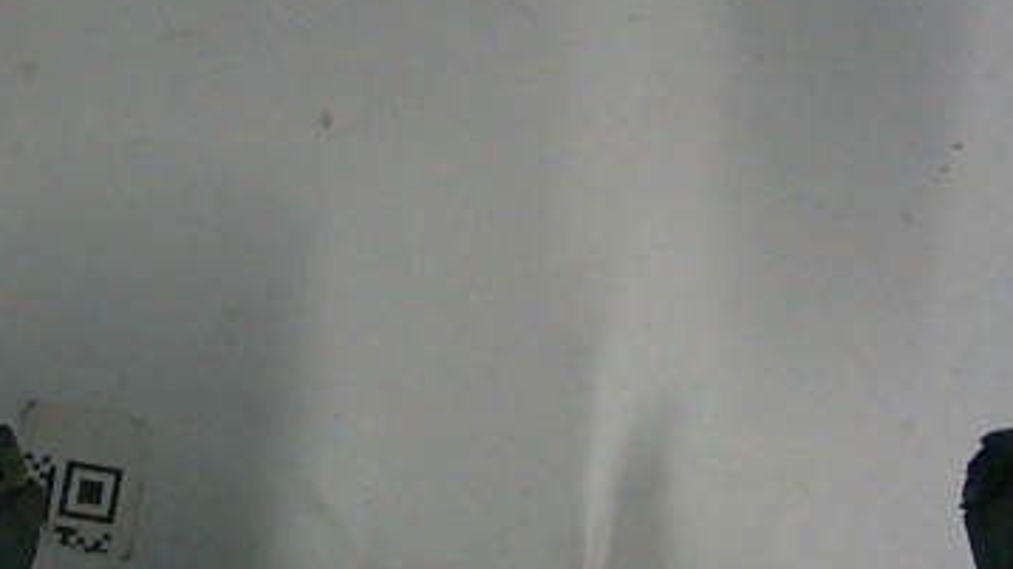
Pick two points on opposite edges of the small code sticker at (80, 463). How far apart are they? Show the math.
True size ~ 1.9 cm
Edge pixels: (73, 552), (86, 408)
Apparent size = sqrt((86 - 73)**2 + (552 - 408)**2) = 145 px
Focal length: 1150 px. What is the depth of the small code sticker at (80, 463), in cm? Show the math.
Distance from the camera = focal length * true size / apparent size = 1150 * 1.9 / 145 = 15.1 cm
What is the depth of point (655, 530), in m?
0.16
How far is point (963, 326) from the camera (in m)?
0.17
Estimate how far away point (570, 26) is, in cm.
16.9
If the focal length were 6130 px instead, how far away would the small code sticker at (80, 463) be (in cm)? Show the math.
Distance from the camera = focal length * true size / apparent size = 6130 * 1.9 / 145 = 80.3 cm
